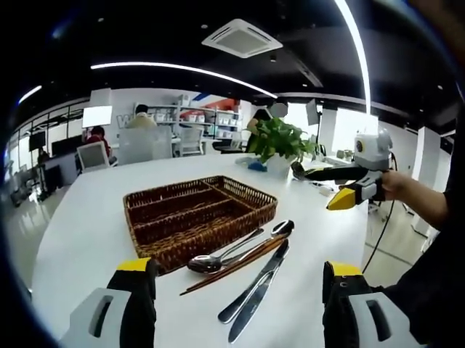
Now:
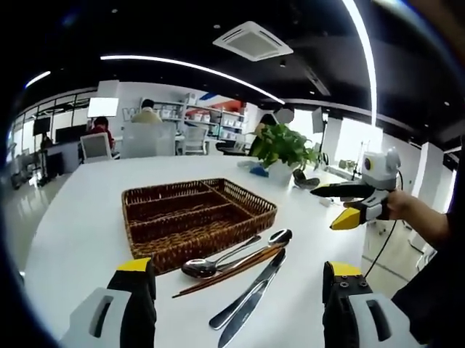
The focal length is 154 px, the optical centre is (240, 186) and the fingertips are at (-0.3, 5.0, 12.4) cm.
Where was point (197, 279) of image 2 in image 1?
[204, 274]
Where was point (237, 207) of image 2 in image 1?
[238, 202]
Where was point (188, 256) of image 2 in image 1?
[193, 253]
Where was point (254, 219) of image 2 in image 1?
[255, 212]
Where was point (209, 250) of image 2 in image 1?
[213, 246]
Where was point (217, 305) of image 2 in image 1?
[225, 299]
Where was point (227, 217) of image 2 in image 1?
[228, 213]
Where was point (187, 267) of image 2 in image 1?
[192, 263]
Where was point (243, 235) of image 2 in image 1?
[246, 228]
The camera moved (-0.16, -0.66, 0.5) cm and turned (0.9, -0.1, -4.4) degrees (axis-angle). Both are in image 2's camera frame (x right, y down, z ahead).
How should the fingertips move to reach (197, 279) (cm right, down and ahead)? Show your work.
Same point in image 1: (204, 274)
Lens distortion: too large to triangulate
Depth by eye ≈ 19.8 cm
Right of the camera ≈ -6.6 cm
Down from the camera ≈ 14.3 cm
Offset = (right, down, depth) - fingertips = (-6.6, 14.3, 19.8) - (-0.3, 5.0, 12.4) = (-6.3, 9.3, 7.4) cm
Between the fingers? no
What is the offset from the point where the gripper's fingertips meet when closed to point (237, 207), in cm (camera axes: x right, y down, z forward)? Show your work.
Same point in image 1: (238, 202)
Lens distortion: small
Without the rotation = (238, 202) rotated by (-0.9, 0.1, 4.4) degrees = (237, 204)
Shift in y = 204 - 207 = -3 px, too small to triangulate
Depth by eye ≈ 36.0 cm
Right of the camera = (x - centre x) × depth / focal length = (237 - 240) × 36.0 / 154 = -0.7 cm
Down from the camera = (y - centre y) × depth / focal length = (207 - 186) × 36.0 / 154 = 4.9 cm
Offset = (right, down, depth) - fingertips = (-0.7, 4.9, 36.0) - (-0.3, 5.0, 12.4) = (-0.4, -0.1, 23.6) cm
Between the fingers? no
